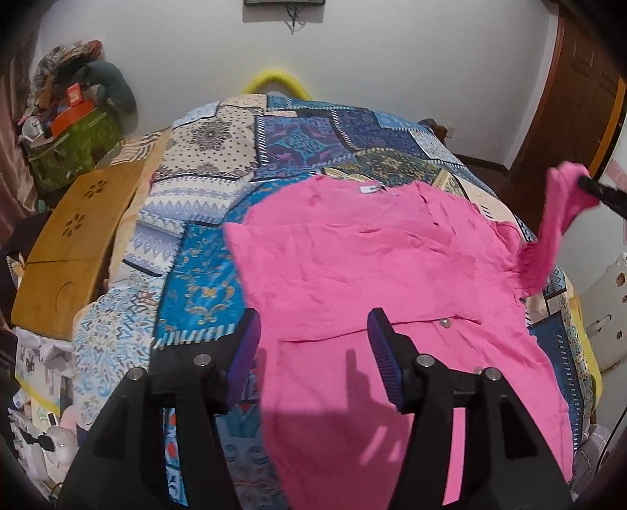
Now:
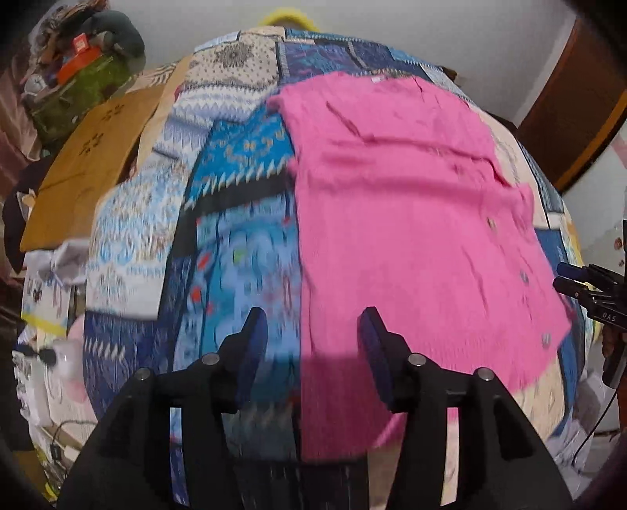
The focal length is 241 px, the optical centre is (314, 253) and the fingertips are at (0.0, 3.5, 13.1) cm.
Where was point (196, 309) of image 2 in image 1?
[173, 464]
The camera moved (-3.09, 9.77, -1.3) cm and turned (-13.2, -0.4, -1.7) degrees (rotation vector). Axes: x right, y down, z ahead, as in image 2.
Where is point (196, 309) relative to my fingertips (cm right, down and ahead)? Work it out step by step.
Match in image 1: (173, 464)
Lens distortion: too large to triangulate
Estimated depth ≈ 16.3 cm
Right of the camera ≈ -8.9 cm
Down from the camera ≈ 4.2 cm
From the fingertips = (right, down, depth) - fingertips = (-8.9, 4.2, 16.3) - (0.0, 3.5, 13.1) = (-8.9, 0.7, 3.2) cm
Would closing now pinch that exact spot? no
